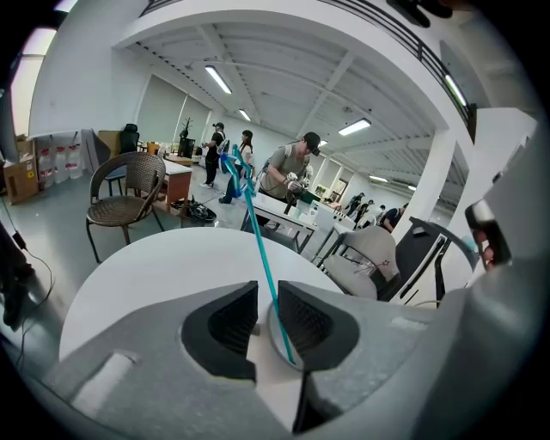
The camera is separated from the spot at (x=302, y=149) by 1.31 m.
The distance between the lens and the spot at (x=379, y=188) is 4.42 m.
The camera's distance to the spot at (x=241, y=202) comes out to 3.18 m.
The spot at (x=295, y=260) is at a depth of 0.35 m.
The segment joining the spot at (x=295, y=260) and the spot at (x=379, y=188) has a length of 6.17 m.
